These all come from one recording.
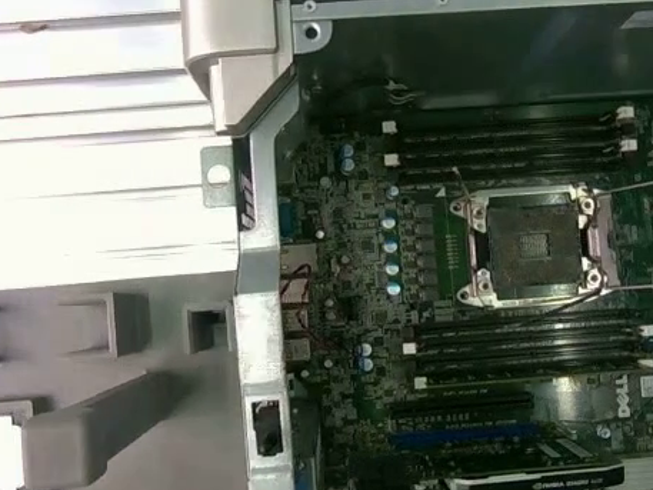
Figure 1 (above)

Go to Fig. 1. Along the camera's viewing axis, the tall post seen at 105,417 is 25.0 cm out.
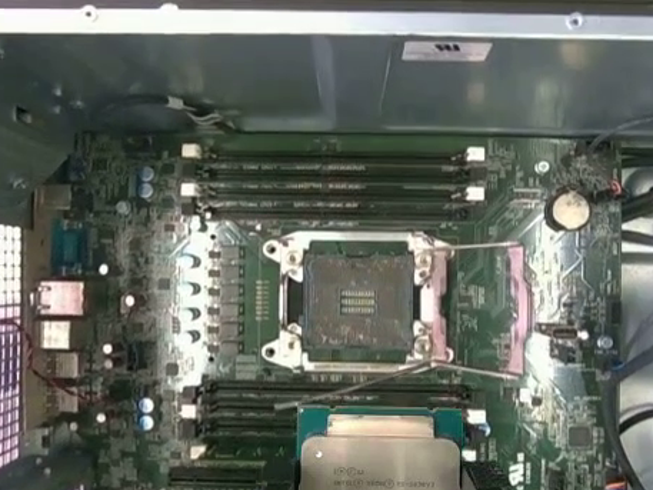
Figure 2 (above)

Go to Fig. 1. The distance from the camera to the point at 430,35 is 24.0 cm.
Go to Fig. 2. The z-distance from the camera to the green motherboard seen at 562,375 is 30.1 cm.
